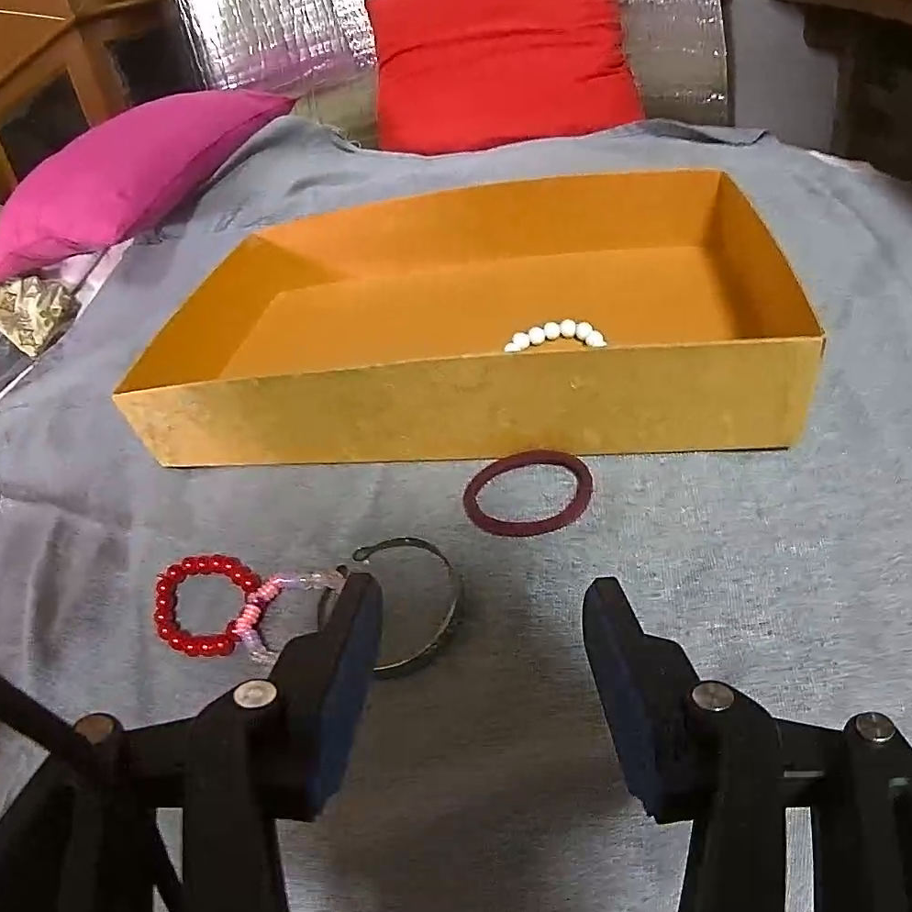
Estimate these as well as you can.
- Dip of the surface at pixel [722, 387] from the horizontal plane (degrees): 90
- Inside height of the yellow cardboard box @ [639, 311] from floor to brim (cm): 6.0
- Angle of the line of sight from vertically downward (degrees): 45
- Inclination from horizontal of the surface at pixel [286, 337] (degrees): 1
